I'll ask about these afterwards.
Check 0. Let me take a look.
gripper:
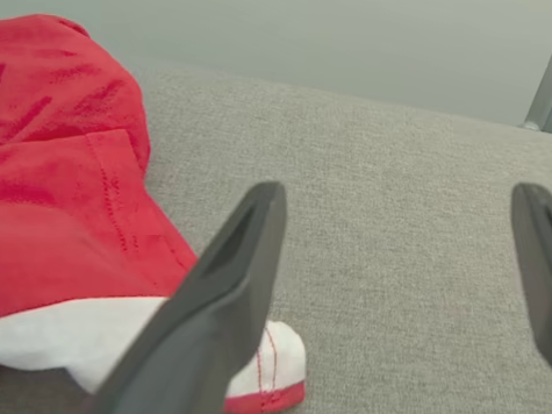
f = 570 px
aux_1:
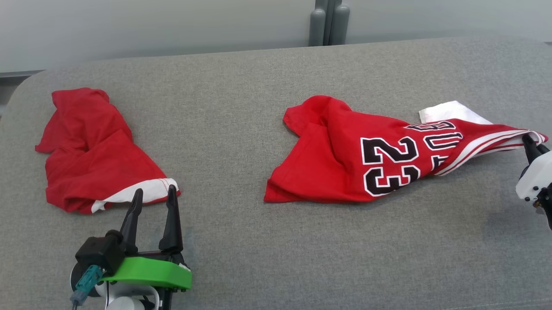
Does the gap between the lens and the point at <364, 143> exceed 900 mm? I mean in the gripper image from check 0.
No.
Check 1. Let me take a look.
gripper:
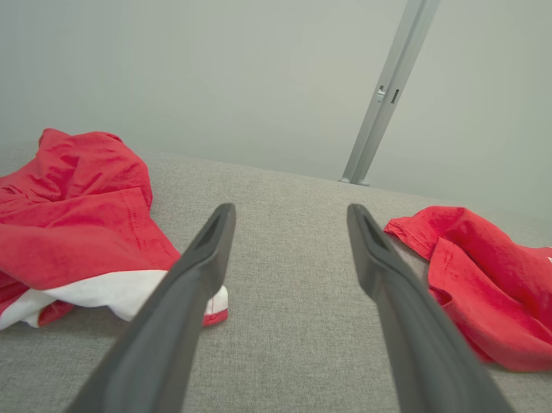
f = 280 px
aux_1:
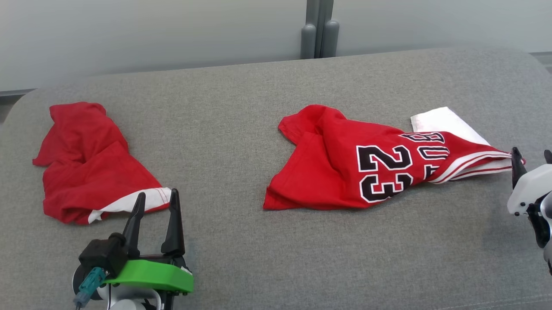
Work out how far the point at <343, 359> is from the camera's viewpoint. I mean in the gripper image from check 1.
I'd estimate 205 mm.
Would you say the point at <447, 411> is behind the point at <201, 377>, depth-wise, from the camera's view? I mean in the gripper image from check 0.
Yes.
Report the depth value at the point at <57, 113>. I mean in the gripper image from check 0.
About 266 mm from the camera.
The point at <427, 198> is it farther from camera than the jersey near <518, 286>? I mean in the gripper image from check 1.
Yes.
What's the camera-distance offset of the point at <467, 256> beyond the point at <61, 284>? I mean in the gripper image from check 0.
That's about 101 mm.
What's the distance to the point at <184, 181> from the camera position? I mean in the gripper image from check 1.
Estimated at 357 mm.
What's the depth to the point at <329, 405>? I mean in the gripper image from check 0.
Looks like 211 mm.
